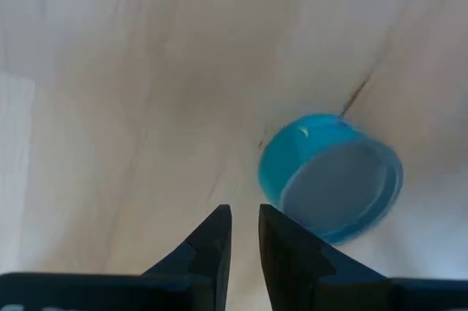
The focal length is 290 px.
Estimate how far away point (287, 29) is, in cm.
12.9
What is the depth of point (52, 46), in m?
0.12
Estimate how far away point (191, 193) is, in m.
0.16
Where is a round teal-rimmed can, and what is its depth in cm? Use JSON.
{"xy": [330, 171], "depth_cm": 13.6}
